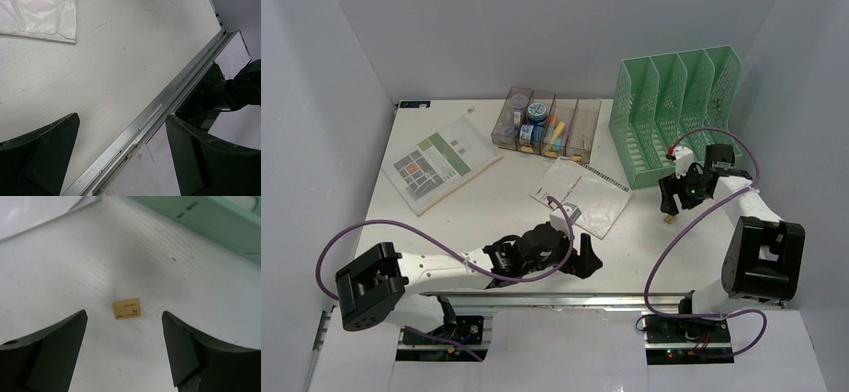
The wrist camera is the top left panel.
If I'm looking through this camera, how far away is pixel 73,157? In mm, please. 216
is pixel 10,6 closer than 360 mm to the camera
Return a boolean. true
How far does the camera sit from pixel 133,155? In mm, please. 263
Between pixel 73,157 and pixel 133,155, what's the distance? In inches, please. 3.8
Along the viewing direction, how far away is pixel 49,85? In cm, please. 20.7
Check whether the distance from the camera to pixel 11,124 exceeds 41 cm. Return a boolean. false
